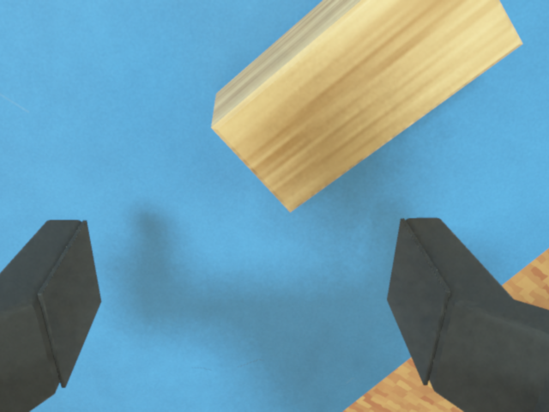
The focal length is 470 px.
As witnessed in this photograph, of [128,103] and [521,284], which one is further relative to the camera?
[521,284]

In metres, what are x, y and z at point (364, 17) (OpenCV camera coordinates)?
(0.017, -0.036, 0.092)

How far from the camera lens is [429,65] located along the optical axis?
9.7 cm

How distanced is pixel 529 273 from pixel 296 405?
126.9 cm

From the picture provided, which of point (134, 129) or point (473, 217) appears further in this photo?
point (473, 217)

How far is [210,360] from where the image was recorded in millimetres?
174

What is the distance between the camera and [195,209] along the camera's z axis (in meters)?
0.143

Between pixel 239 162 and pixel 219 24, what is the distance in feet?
0.125

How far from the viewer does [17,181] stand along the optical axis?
0.134 m

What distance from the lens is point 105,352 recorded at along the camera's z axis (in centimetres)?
16.9

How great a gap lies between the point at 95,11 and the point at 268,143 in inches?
2.23

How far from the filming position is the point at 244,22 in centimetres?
11.8

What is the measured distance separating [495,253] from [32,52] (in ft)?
0.496

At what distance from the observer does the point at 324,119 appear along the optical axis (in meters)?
0.101

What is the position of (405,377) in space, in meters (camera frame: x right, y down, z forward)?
(0.390, 0.513, 1.434)

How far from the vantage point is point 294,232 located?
14.9 centimetres

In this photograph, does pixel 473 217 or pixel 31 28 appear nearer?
pixel 31 28

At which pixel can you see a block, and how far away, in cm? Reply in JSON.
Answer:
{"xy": [352, 85], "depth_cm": 9.8}
